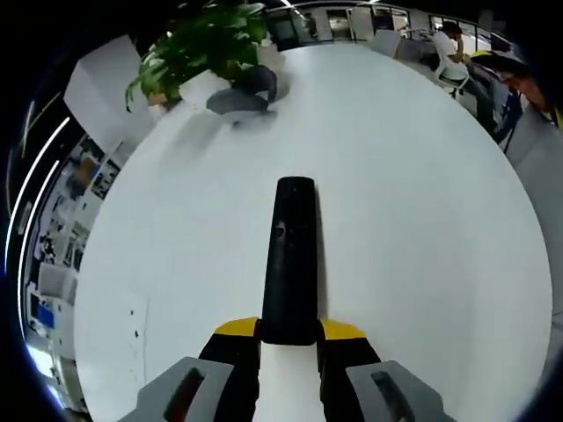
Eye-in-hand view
Relative to the camera, pixel <408, 193> sits at a depth of 157 millimeters.
Pixel <319, 221> appears at a camera distance of 169 millimeters.
The camera is separated from pixel <327, 302> by 134 millimeters.
Seen from the camera, pixel <213, 219> lies at a depth of 205 millimeters.
From where the picture was taken, pixel <281, 353> is about 122 millimeters away.
